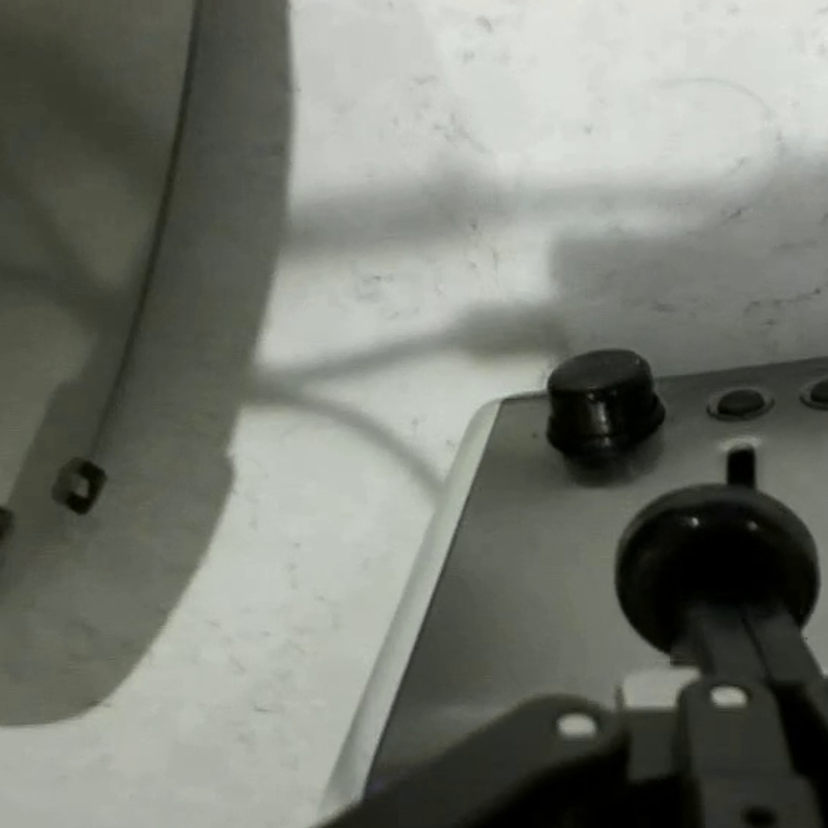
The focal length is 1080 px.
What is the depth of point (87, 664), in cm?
42.0
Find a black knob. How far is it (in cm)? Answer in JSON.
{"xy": [605, 403], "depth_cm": 25.5}
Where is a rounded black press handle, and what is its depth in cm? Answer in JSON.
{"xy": [716, 543], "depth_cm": 16.3}
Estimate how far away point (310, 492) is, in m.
0.356
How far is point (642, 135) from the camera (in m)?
0.275
